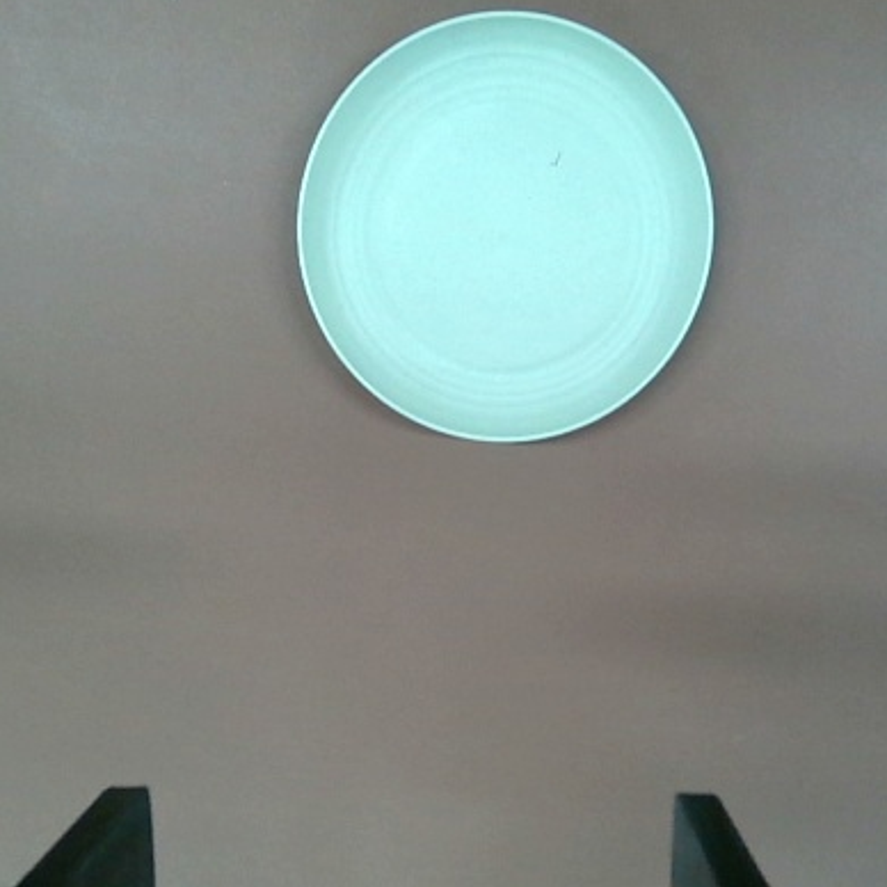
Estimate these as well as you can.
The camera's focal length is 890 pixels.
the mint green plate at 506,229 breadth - 0.22 m.
